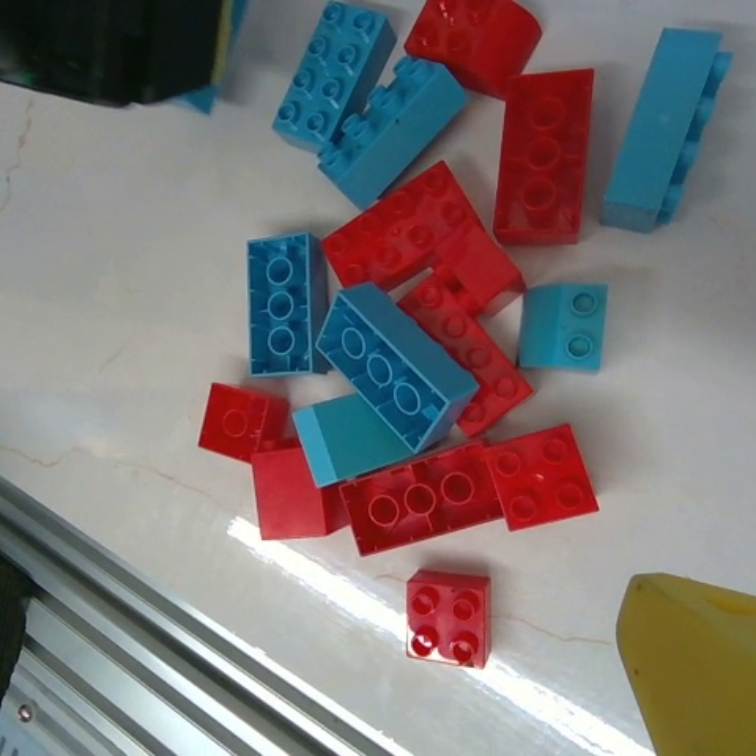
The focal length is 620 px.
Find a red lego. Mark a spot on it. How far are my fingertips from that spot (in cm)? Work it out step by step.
Where the fingertips would meet: pixel (317, 599), depth ≈ 9.4 cm
Red lego: pixel (548, 111), depth ≈ 24.1 cm
Ahead = object depth - fingertip depth = 24.1 - 9.4 = 14.7 cm
Right of the fingertips ≈ 9.3 cm
Down from the fingertips ≈ -13.8 cm
Distance = √(ahead² + right² + down²) = √(14.7² + 9.3² + (-13.8)²) = 22.2 cm
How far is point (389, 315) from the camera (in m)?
0.242
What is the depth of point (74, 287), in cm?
35.8
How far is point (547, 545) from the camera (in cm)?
25.1
